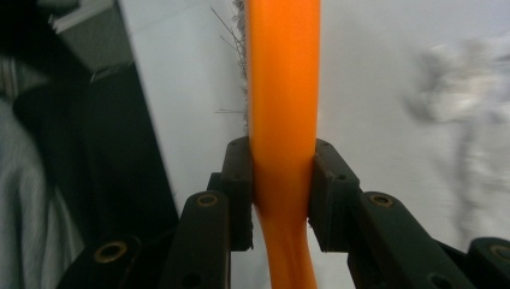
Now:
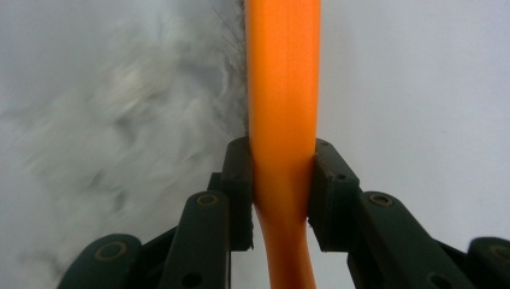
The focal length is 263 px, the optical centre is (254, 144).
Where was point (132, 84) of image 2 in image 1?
[449, 95]
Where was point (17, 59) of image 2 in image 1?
[364, 90]
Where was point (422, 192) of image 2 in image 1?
out of view
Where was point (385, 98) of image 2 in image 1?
out of view
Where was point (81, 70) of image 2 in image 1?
[408, 90]
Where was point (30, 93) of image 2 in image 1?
[376, 111]
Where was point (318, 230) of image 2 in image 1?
on the gripper
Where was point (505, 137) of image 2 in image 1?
out of view
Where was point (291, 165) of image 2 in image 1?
moved
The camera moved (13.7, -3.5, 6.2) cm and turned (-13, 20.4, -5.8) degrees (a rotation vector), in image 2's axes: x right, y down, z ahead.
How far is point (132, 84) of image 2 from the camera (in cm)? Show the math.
Match in image 1: (449, 95)
Lens distortion: small
Corrected for the turn = (449, 95) rotated by (13, -20.4, 5.8) degrees = (343, 57)
Shift in x = 343 − 132 = 211 px
Pixels from centre = 343 − 254 = 89 px
Depth = (focal length × move right − pixels from centre × move ahead) / shift = (263 × 13.7 − 89 × 6.2) / 211 = (3603.1 − 551.8) / 211 = 3051.3 / 211 = 14.5 cm
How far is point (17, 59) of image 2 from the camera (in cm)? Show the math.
Match in image 1: (364, 90)
Lens distortion: small
Corrected for the turn = (364, 90) rotated by (13, -20.4, 5.8) degrees = (276, 38)
Shift in x = 276 − 17 = 259 px
Pixels from centre = 276 − 254 = 22 px
Depth = (focal length × move right − pixels from centre × move ahead) / shift = (263 × 13.7 − 22 × 6.2) / 259 = (3603.1 − 136.4) / 259 = 3466.7 / 259 = 13.4 cm
